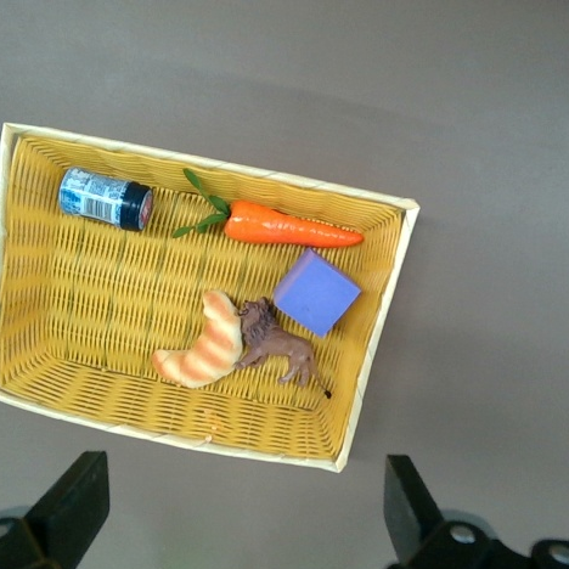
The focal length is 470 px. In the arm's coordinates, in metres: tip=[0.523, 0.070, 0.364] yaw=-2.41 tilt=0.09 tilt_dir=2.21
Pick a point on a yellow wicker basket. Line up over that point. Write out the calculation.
Yellow wicker basket: pixel (195, 164)
Spot straight below the gripper: (271, 281)
Error right in the image: about -0.067 m
Error up in the image: about 0.122 m
Image right, in the arm's axes = (cos(yaw), sin(yaw)) = (cos(-2.41), sin(-2.41)) = (-0.744, -0.668)
Image up, in the arm's axes = (-sin(yaw), cos(yaw)) = (0.668, -0.744)
Move = error right * image right + error up * image up = -0.067 * (-0.744, -0.668) + 0.122 * (0.668, -0.744) = (0.131, -0.046) m
Target = tip + move = (0.523, 0.070) + (0.131, -0.046) = (0.654, 0.024) m
Distance to move = sqrt(0.131^2 + (-0.046)^2) = 0.139 m
Lined up to begin with (within 0.02 m)? 0.139 >= 0.02, so no
